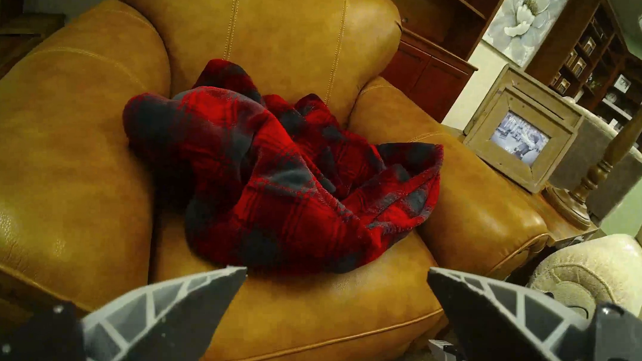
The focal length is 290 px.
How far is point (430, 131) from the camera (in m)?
0.756
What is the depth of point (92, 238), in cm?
20.7
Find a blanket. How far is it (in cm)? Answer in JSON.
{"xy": [295, 193], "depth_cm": 32.9}
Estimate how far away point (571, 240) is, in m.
0.800
